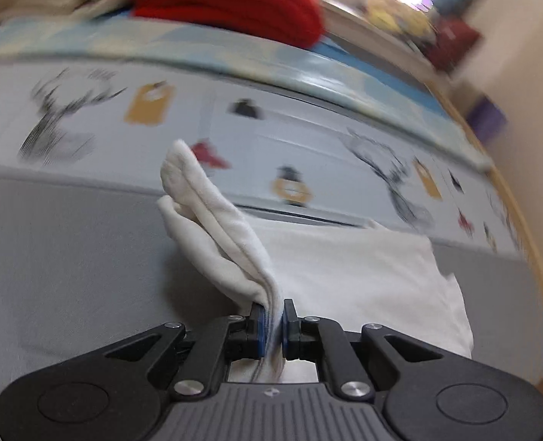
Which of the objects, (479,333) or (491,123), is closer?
(479,333)

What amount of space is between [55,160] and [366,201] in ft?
1.578

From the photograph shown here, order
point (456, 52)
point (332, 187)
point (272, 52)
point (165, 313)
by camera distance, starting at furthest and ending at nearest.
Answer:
point (456, 52)
point (272, 52)
point (332, 187)
point (165, 313)

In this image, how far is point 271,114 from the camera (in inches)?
20.17

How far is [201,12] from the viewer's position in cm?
62.2

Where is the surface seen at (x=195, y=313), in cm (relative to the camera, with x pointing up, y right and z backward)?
(-9.1, -7.5, -26.4)

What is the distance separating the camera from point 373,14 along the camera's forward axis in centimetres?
104.9

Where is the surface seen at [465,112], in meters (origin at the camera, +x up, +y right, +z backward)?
(0.619, 1.064, -1.224)

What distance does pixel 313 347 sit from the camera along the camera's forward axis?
0.319 ft

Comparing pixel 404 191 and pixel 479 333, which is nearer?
pixel 479 333

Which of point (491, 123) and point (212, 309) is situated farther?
point (491, 123)

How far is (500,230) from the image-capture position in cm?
67.9

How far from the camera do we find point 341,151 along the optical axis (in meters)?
0.523

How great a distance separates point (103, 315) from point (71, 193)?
6.20 inches

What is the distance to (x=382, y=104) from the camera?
773mm

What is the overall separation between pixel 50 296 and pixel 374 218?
457 mm

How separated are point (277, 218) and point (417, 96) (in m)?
1.074

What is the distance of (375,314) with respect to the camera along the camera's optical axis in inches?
11.64

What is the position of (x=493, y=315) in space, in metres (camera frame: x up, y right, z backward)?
(-0.194, 0.471, -0.440)

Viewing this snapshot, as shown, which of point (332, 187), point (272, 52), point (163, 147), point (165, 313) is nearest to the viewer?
point (165, 313)

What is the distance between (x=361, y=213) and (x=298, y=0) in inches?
24.51

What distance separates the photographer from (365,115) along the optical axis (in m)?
0.673

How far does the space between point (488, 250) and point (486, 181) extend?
448 millimetres
